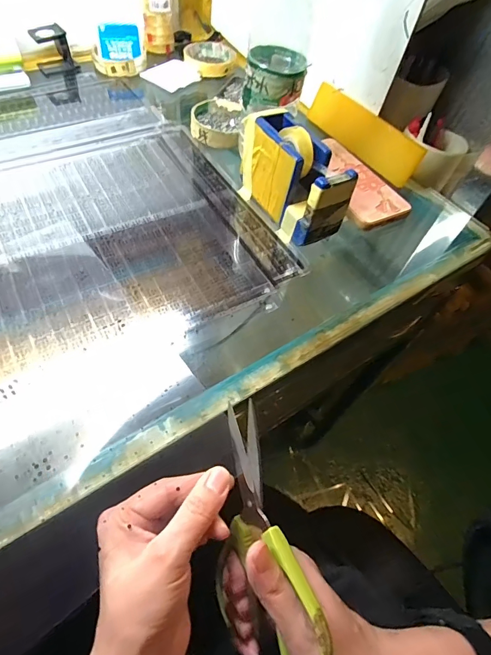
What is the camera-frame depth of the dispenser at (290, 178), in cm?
39.6
